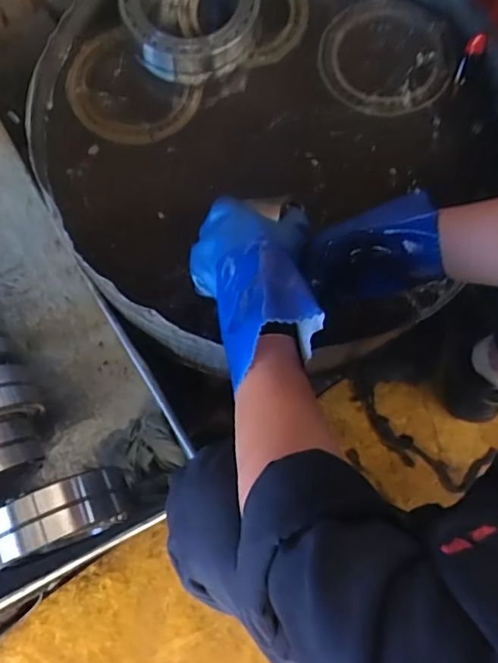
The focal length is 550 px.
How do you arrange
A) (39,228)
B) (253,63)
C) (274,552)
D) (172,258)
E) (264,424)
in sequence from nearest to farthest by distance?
(274,552) < (264,424) < (172,258) < (253,63) < (39,228)

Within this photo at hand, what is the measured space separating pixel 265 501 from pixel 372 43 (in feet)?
1.942

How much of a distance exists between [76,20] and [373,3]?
376 millimetres

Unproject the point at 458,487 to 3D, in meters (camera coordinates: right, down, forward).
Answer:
(0.324, 0.241, 0.884)

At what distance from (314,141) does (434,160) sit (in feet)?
0.472

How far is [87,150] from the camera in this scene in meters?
0.639

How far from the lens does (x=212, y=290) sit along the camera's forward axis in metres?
0.526

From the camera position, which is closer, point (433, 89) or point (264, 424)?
point (264, 424)

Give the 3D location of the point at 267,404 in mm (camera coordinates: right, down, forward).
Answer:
(13, 55, 416)

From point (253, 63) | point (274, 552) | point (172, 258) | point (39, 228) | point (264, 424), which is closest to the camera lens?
point (274, 552)

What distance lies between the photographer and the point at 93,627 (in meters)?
0.797

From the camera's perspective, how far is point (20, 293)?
0.785 meters

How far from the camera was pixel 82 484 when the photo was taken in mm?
603

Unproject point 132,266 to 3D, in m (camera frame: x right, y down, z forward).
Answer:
(-0.133, -0.074, 0.608)

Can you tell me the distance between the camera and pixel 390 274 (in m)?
0.549

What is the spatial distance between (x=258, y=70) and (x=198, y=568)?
1.898ft

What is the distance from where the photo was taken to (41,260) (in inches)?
31.42

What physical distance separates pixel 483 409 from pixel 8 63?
1014mm

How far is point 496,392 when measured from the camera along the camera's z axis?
0.838 m

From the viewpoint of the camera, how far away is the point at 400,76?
0.675 m

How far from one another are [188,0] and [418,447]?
0.744m

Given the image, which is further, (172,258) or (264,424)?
(172,258)

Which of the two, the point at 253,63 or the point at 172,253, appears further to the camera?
the point at 253,63
